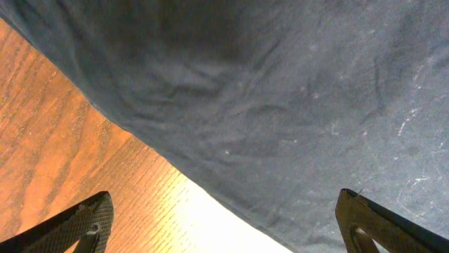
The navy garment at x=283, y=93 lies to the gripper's right.
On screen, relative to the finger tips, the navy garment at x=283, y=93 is higher.
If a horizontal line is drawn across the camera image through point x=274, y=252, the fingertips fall above it.
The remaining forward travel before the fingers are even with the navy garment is 10.3 cm.
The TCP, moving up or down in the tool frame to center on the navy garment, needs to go 1.9 cm up.
